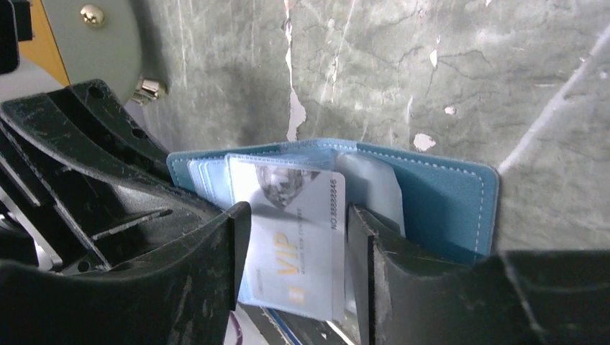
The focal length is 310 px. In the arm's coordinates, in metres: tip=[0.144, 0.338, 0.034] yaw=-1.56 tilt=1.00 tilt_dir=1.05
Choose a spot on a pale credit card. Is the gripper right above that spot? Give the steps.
Pale credit card: at (295, 195)
Going straight down, the gripper lands at: (298, 210)
Gap right in the image ≈ 0.006 m
Gap up in the image ≈ 0.012 m
Image right, in the arm's axes = (cos(yaw), sin(yaw)) = (cos(-1.56), sin(-1.56)) = (0.011, -1.000)
Image up, in the arm's axes = (-sin(yaw), cos(yaw)) = (1.000, 0.011)
Move = gap right · image right + gap up · image up = 0.006 · (0.011, -1.000) + 0.012 · (1.000, 0.011) = (0.012, -0.006) m
Goal = tip + move = (0.144, 0.338) + (0.012, -0.006) = (0.156, 0.332) m
Distance to move = √(0.012² + (-0.006)²) = 0.013 m
Lined up (within 0.02 m)? 0.013 < 0.02, so yes
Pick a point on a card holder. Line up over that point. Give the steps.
Card holder: at (447, 186)
Going straight down, the gripper lands at: (298, 210)
Gap right in the image ≈ 0.058 m
Gap up in the image ≈ 0.029 m
Image right, in the arm's axes = (cos(yaw), sin(yaw)) = (cos(-1.56), sin(-1.56)) = (0.011, -1.000)
Image up, in the arm's axes = (-sin(yaw), cos(yaw)) = (1.000, 0.011)
Move = gap right · image right + gap up · image up = 0.058 · (0.011, -1.000) + 0.029 · (1.000, 0.011) = (0.030, -0.058) m
Goal = tip + move = (0.144, 0.338) + (0.030, -0.058) = (0.174, 0.280) m
Distance to move = √(0.030² + (-0.058)²) = 0.065 m
Already lined up (within 0.02 m)? 0.065 ≥ 0.02, so no
